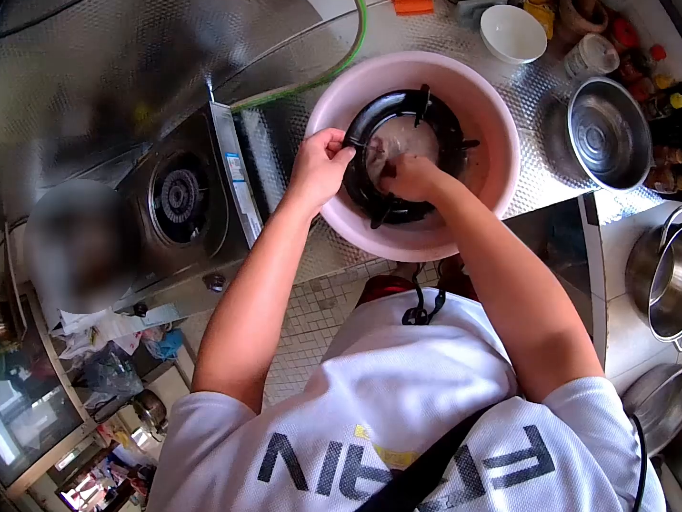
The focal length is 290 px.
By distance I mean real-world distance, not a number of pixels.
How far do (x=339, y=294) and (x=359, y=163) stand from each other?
3.433ft

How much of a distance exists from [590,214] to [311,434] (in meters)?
0.648

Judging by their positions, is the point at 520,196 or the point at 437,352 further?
the point at 520,196

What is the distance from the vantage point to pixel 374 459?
0.173 m

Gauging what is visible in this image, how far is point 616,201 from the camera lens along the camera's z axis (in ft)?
1.297

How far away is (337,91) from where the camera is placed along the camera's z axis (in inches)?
15.81

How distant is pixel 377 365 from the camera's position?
273 millimetres

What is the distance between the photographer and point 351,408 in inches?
8.74

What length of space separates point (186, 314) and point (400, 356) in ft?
2.454

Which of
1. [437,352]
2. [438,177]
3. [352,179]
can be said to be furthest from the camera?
[352,179]

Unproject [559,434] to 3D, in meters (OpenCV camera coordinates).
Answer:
(0.155, 0.132, 0.139)

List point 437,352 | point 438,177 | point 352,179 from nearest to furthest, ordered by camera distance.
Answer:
point 437,352 → point 438,177 → point 352,179

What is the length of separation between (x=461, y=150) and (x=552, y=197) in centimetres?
21.5

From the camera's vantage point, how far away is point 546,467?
119 mm

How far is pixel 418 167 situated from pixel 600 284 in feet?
1.707

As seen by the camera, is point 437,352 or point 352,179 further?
point 352,179

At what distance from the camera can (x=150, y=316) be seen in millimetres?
838

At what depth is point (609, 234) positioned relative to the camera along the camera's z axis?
422mm

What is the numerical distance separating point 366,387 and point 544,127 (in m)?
0.550

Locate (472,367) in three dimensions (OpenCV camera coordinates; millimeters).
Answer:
(128, 111, 254)

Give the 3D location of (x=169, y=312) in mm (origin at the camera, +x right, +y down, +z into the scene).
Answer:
(-554, 176, 811)

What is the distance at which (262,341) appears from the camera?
0.328 metres
